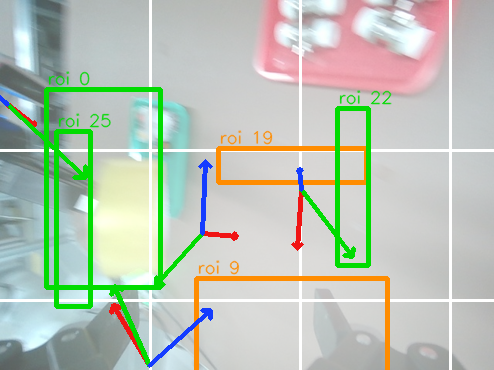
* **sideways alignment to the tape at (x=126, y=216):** left by 10.4 cm
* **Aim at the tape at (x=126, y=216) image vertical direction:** up
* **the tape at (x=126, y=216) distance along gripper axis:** 12.3 cm
